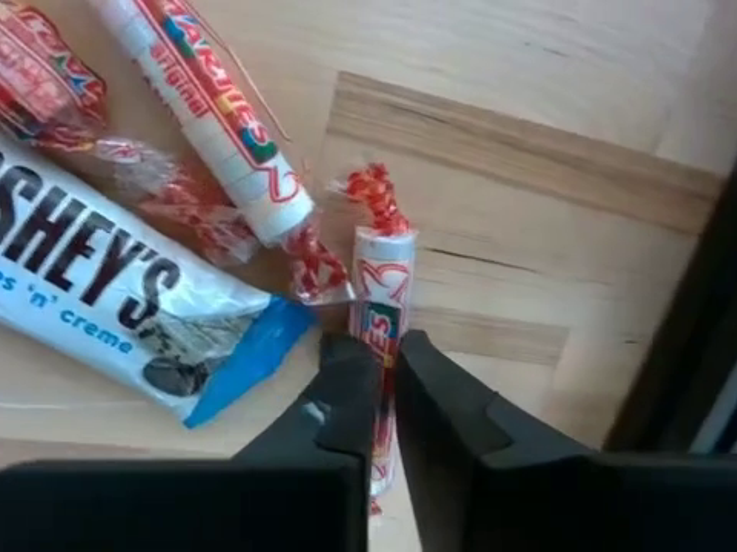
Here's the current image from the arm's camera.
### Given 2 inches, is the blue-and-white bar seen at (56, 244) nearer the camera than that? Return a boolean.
False

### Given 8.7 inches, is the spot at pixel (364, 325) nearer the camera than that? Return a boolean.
True

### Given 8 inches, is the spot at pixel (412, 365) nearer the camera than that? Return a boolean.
True

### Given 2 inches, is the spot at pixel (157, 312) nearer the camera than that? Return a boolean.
False

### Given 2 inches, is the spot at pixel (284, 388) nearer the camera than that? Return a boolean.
False

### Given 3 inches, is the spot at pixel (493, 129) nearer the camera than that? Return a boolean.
False

